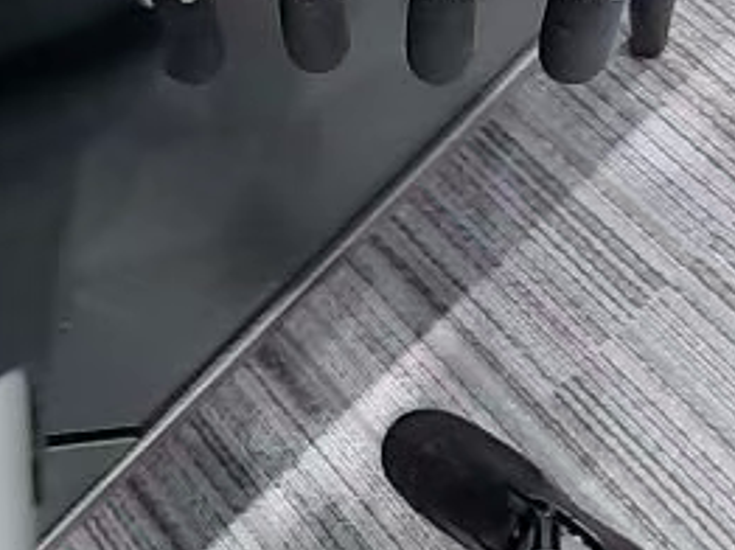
Please tell me the depth of point (450, 489) as seen from the camera.
A) 84.2 centimetres
B) 56.3 centimetres

B

depth of point (624, 514)
A) 13.1 centimetres
B) 6.3 centimetres
C) 27.2 centimetres
D) 56.4 centimetres

D

How far does the camera sit from point (635, 489)?
A) 56.5 centimetres
B) 27.2 centimetres

A

If I'm looking through this camera, how far away is point (315, 383)?
A) 63.1 centimetres
B) 135.8 centimetres
C) 292.4 centimetres

A

Checking: how far is point (587, 175) from my camera right now?
A) 28.2 centimetres
B) 61.2 centimetres

B

